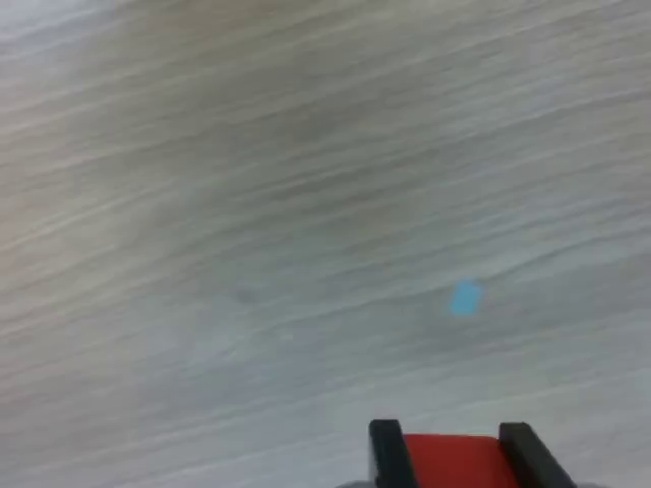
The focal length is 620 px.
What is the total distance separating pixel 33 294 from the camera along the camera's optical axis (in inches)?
9.47

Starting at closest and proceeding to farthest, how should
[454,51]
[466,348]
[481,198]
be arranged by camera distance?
[454,51] < [481,198] < [466,348]

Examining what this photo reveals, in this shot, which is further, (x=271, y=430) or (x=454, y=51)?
(x=271, y=430)

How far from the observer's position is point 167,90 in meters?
0.212

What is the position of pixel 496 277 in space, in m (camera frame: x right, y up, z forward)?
(0.067, -0.012, 0.244)

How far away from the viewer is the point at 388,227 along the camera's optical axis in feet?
0.767

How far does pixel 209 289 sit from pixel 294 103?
8.0 centimetres

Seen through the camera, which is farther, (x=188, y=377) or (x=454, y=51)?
(x=188, y=377)

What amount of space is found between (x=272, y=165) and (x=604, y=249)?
0.131 m

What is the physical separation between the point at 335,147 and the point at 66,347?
0.439 ft

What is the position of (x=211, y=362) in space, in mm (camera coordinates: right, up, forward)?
(-47, -48, 255)

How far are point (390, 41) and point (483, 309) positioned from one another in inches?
4.36

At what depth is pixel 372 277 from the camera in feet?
0.794

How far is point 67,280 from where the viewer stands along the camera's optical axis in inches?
9.39

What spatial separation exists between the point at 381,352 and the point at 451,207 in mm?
67

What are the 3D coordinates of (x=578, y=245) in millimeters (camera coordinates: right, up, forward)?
(97, 0, 239)

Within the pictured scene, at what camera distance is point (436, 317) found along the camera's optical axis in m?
0.250

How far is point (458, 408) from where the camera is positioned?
10.56 inches

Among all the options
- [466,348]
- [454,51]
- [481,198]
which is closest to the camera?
[454,51]

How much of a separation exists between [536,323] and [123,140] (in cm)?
17.3

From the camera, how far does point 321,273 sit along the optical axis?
0.241 meters

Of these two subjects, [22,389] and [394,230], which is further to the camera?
[22,389]

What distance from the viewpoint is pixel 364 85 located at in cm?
21.3
